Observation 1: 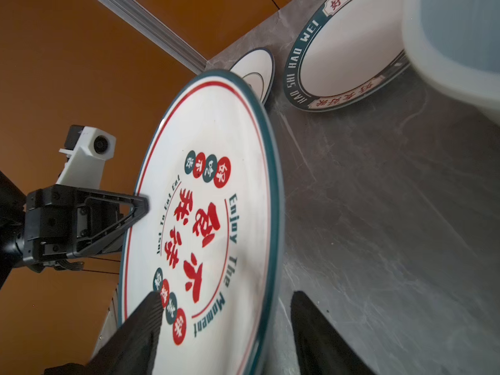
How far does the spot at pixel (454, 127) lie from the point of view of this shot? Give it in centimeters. It's roughly 17.9 cm from the lens.
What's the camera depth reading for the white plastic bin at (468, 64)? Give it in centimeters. Depth: 10.7 cm.
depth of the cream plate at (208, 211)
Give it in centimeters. 13.2 cm from the camera.
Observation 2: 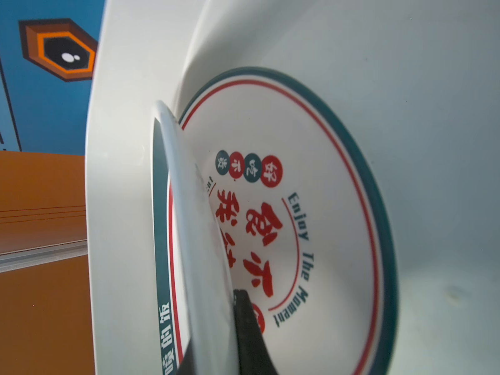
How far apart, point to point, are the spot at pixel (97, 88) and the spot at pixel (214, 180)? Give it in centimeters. Best guess: 10.6 cm.
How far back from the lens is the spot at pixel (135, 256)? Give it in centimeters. I'd say 20.5 cm.
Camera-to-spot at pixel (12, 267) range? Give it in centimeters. Somewhere near 54.0 cm.
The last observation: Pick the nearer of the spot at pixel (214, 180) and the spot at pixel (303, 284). The spot at pixel (303, 284) is nearer.
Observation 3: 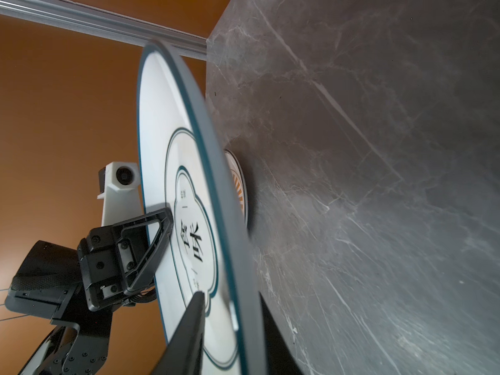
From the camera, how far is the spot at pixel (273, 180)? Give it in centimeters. I'd say 30.6 cm.
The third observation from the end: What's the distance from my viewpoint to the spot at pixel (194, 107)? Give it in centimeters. I'd say 16.3 cm.
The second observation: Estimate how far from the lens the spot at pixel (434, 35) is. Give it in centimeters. Approximately 8.1 cm.
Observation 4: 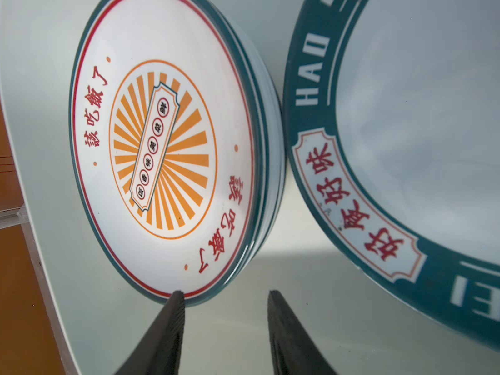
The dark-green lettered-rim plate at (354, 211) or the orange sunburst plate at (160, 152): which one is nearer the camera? The dark-green lettered-rim plate, by the look of it.
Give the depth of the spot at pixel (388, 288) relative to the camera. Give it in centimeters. 10.6 cm or so.
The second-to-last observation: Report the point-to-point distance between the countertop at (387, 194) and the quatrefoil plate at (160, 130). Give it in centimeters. Best guess: 18.4 cm.
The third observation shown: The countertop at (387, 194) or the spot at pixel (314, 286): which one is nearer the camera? the countertop at (387, 194)
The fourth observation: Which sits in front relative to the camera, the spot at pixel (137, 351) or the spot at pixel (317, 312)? Going with the spot at pixel (137, 351).
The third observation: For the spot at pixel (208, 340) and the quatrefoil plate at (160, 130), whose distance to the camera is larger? The quatrefoil plate at (160, 130) is farther.
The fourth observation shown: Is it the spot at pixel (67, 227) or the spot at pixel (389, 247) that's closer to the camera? Looks like the spot at pixel (389, 247).
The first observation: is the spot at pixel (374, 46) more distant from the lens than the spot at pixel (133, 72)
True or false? false
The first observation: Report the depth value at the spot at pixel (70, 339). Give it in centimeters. About 57.4 cm.
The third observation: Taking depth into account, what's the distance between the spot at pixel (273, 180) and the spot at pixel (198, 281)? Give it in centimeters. Looks like 19.2 cm.
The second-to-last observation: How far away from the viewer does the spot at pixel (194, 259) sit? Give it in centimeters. About 14.5 cm.
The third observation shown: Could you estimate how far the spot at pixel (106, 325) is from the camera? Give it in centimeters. 24.3 cm from the camera.
